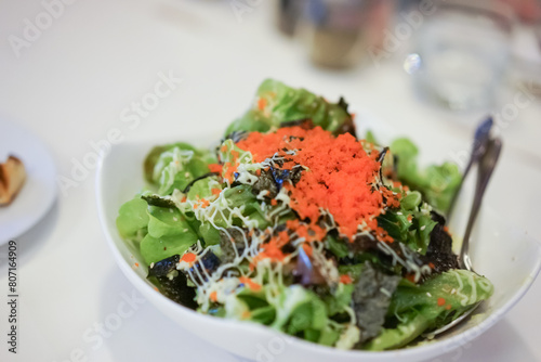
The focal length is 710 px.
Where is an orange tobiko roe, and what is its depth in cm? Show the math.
Pixel: (328, 176)
Endpoints: (252, 132), (391, 238)
Apparent size = sqrt((391 - 252)^2 + (238 - 132)^2) = 175 px
Real size: about 8.5 cm
Distance = focal length * real size / apparent size = 710 * 8.5 / 175 = 34.5 cm
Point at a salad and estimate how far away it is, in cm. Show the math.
Pixel: (302, 229)
Endpoints: (143, 190), (490, 284)
Apparent size = sqrt((490 - 143)^2 + (284 - 190)^2) = 360 px
Real size: about 17.2 cm
Distance = focal length * real size / apparent size = 710 * 17.2 / 360 = 33.9 cm
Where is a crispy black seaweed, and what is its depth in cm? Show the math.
Pixel: (372, 299)
Endpoints: (365, 340), (377, 269)
Apparent size = sqrt((377 - 365)^2 + (340 - 269)^2) = 72 px
Real size: about 3.2 cm
Distance = focal length * real size / apparent size = 710 * 3.2 / 72 = 31.6 cm
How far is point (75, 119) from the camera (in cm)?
50.0
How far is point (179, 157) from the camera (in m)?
0.394
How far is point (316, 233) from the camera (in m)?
0.323
